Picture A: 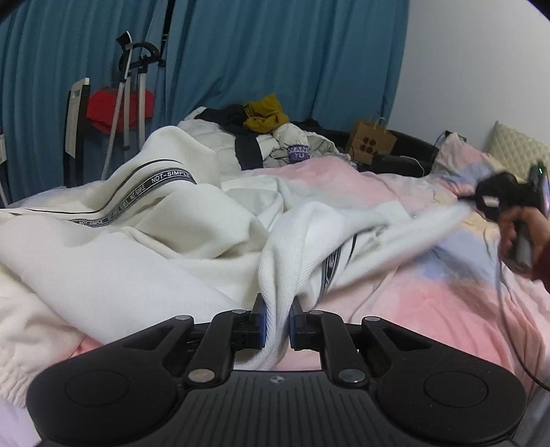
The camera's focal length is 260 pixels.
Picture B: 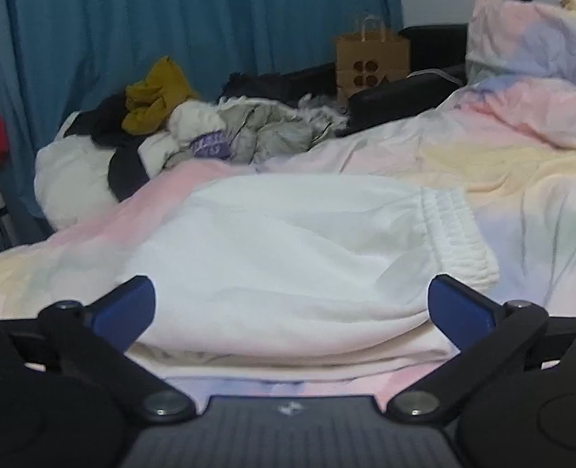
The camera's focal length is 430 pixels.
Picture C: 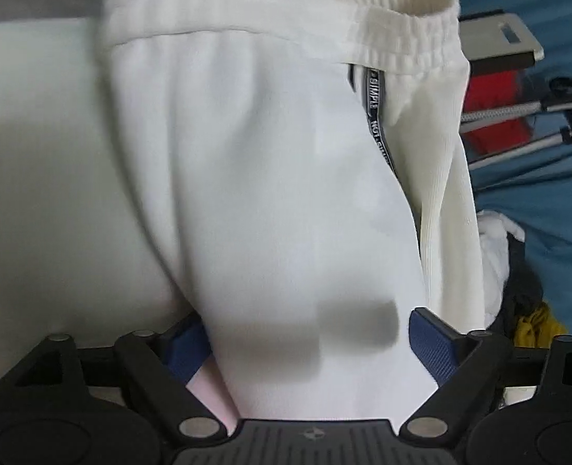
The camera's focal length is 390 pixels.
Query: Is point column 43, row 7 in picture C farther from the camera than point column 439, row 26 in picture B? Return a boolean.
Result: False
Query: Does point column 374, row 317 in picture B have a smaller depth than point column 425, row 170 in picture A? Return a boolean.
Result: True
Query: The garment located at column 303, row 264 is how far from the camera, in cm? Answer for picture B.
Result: 37.3
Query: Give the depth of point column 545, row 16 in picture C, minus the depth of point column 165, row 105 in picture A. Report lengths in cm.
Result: -27.1
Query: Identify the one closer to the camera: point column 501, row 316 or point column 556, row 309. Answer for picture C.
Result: point column 501, row 316
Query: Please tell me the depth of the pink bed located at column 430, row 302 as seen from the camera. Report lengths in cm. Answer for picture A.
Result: 32.3
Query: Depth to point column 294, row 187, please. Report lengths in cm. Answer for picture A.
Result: 57.3
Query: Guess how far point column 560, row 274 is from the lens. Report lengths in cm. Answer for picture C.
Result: 121.4
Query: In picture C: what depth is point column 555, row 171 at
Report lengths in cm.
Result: 111.7
